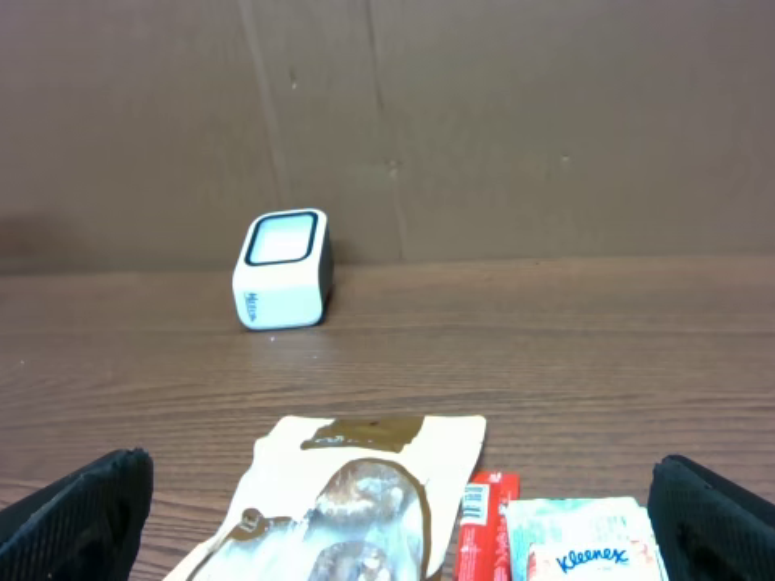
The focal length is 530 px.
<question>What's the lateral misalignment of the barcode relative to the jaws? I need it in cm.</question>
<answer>4.3 centimeters right.</answer>
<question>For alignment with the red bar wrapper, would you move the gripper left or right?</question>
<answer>Right.</answer>
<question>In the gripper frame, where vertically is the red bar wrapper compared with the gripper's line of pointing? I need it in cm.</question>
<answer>16.7 centimeters down.</answer>
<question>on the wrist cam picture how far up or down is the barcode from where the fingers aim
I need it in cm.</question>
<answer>16.6 centimeters down.</answer>
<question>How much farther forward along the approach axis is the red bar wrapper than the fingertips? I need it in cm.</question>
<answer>Around 11.7 centimeters.</answer>
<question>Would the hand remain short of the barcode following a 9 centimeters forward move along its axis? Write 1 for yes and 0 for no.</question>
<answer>1</answer>
